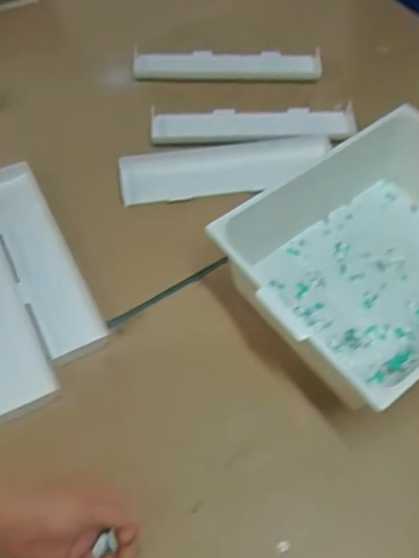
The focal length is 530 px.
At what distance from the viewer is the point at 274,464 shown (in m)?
0.59

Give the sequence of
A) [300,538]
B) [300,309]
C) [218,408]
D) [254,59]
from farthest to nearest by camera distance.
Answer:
1. [254,59]
2. [300,309]
3. [218,408]
4. [300,538]

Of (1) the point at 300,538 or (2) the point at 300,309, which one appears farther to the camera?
(2) the point at 300,309

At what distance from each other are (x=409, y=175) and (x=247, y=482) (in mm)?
511

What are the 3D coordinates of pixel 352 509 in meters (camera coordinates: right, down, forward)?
(0.153, 0.246, 0.555)

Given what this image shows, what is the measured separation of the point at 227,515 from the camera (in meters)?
0.56

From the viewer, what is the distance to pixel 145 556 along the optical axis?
0.54 m

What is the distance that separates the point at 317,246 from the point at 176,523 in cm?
40.9

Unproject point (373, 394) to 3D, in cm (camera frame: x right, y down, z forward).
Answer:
(16.6, 11.7, 52.3)

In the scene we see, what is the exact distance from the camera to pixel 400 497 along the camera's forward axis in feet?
1.80

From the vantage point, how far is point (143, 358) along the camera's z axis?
65.8 cm

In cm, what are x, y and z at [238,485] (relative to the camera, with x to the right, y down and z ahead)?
(3.4, 23.0, 58.1)

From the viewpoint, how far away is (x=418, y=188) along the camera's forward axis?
0.81 m

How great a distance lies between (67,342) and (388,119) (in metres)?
0.53

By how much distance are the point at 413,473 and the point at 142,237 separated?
500 millimetres

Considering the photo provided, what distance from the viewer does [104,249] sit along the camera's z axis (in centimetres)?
83.2

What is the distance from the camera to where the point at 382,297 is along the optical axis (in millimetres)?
704

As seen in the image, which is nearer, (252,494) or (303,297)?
(252,494)

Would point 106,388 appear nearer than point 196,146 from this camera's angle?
Yes

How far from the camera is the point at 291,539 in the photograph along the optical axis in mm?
551

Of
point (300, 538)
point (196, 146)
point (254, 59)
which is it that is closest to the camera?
point (300, 538)

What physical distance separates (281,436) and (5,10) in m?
0.98

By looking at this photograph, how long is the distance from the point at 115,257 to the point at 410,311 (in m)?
0.45
